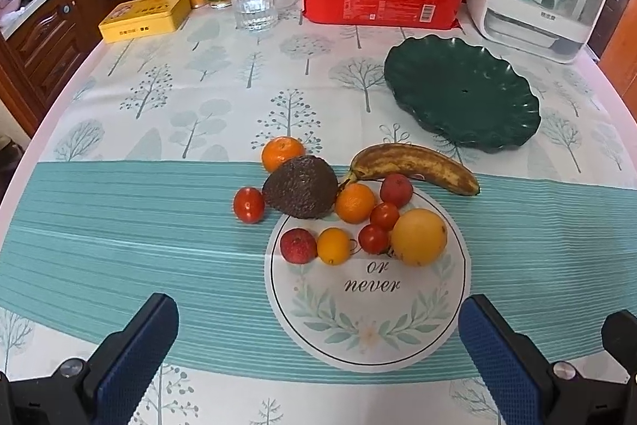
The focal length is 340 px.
If the dark avocado and the spotted banana were packed in a box in reverse order from how the photo shows them, which side would the dark avocado be on, left or right?
(A) right
(B) left
Answer: (A)
If the column index for the dark avocado were accidentally copied from the spotted banana, would it be too small or too large, with columns numbered left to right?
(A) too large
(B) too small
Answer: (A)
